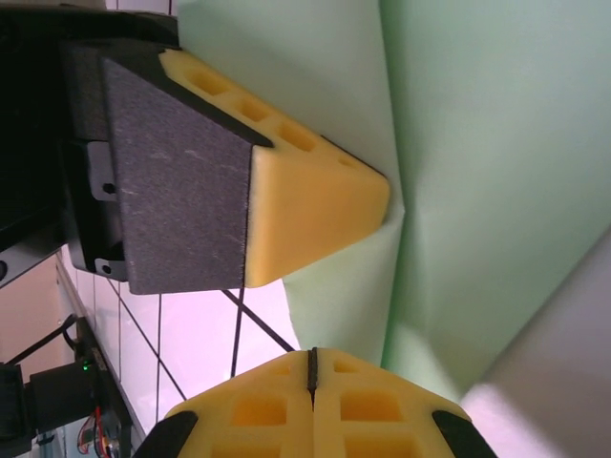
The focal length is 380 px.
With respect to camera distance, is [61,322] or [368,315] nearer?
[368,315]

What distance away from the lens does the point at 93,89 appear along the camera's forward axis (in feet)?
0.263

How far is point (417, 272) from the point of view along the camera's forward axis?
104mm

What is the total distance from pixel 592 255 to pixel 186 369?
23.0 centimetres

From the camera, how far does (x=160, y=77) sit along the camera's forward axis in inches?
2.92

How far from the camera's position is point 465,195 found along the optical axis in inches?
3.62

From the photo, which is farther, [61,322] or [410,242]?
[61,322]

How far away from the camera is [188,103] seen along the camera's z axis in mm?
72

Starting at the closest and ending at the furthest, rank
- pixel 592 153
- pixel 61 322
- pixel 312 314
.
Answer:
pixel 592 153
pixel 312 314
pixel 61 322

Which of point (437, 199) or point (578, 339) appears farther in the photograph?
point (437, 199)

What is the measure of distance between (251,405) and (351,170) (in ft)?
0.177

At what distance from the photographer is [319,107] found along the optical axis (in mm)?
93

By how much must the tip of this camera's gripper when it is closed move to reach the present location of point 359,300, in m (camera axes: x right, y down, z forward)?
(0.014, -0.015, 0.017)

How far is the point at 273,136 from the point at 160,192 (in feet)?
0.090

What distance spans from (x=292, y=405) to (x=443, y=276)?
54 mm

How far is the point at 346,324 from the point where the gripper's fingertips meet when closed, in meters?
0.024

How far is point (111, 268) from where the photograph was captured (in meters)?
0.107

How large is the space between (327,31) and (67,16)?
5.7cm

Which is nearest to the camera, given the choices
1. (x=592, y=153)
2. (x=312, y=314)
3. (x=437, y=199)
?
(x=592, y=153)

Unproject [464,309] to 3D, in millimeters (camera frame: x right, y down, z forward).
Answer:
(40, 19, 95)

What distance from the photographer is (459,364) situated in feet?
0.319

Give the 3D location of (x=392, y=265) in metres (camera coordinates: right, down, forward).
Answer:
(0.025, 0.009, 0.107)

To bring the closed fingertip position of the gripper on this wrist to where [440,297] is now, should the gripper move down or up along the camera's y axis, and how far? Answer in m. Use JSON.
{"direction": "up", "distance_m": 0.017}

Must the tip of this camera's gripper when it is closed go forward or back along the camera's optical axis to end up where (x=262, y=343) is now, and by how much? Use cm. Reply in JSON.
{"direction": "forward", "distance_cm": 7.6}

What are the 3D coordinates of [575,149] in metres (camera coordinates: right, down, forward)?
(0.054, -0.017, 0.074)

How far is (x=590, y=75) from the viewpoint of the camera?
0.071 metres
